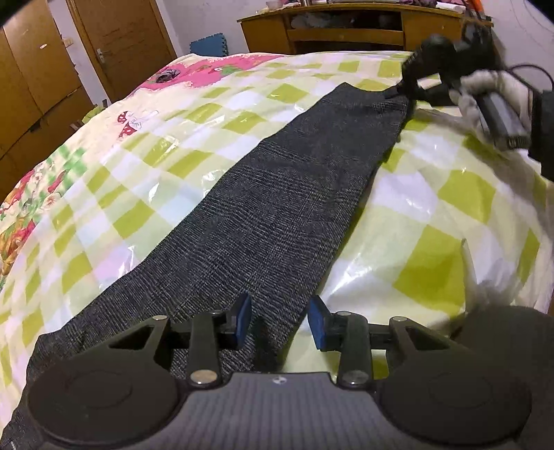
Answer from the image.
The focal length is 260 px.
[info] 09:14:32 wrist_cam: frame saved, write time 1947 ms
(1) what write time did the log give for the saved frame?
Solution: the log gave a write time of 1947 ms.
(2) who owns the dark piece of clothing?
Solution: i can't tell who owns it from the photo.
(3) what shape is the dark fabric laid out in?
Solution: it's long and narrow, a bit like a sleeve or a trouser leg.
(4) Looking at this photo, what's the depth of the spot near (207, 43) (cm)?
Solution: The spot near (207, 43) sits about 189.2 cm away.
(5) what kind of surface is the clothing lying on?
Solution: it's lying on a bed with a checked, patterned cover.
